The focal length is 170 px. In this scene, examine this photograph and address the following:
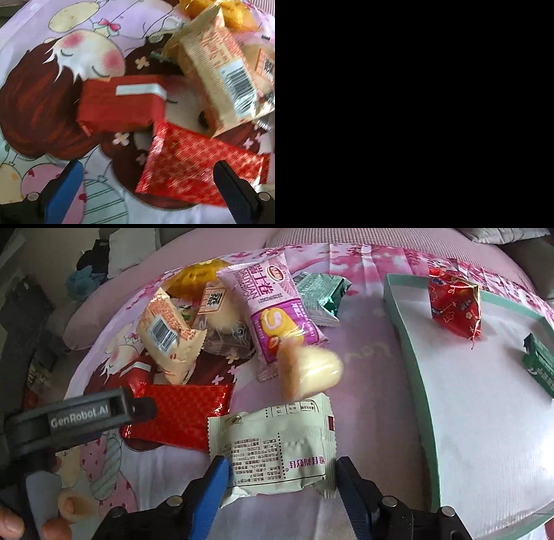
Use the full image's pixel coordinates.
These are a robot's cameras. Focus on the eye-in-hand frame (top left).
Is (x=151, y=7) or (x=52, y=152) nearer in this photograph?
(x=52, y=152)

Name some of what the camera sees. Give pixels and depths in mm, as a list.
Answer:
- beige pack [227, 72]: 100 mm
- red patterned packet [191, 168]: 118 mm

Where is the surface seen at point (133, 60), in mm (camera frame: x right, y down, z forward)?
(-4, -51, 160)

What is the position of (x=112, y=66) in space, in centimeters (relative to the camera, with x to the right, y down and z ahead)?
(-2.4, -4.5, 15.7)

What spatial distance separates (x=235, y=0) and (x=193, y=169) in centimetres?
19.7

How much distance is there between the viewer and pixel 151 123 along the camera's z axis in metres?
0.119

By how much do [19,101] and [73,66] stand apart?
6.7cm

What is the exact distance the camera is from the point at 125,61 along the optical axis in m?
0.159

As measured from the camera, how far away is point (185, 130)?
0.418ft

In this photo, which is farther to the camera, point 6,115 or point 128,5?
point 128,5

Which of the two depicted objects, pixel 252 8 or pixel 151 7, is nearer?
pixel 151 7

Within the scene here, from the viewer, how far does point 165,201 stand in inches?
4.62

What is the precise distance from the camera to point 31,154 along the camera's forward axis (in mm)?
123

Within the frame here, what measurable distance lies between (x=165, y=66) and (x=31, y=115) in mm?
138

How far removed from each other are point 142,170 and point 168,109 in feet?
0.187

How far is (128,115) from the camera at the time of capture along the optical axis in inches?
4.72

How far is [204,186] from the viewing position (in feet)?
0.370

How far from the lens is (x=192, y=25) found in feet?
0.365
